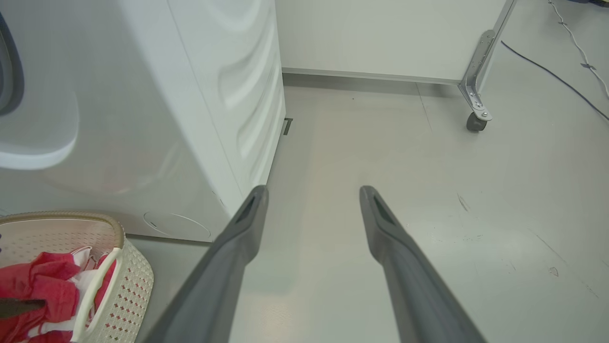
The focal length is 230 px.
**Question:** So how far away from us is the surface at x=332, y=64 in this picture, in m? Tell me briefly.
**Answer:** I'd estimate 0.780 meters.

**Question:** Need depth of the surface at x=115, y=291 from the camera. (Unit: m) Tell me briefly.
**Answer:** Close to 0.310 meters.

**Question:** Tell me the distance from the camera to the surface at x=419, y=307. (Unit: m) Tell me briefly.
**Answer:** I'd say 0.061 meters.

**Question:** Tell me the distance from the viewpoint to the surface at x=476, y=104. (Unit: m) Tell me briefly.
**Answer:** The camera is 0.701 meters from the surface at x=476, y=104.

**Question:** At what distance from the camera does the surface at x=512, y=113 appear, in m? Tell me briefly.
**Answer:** Around 0.765 meters.

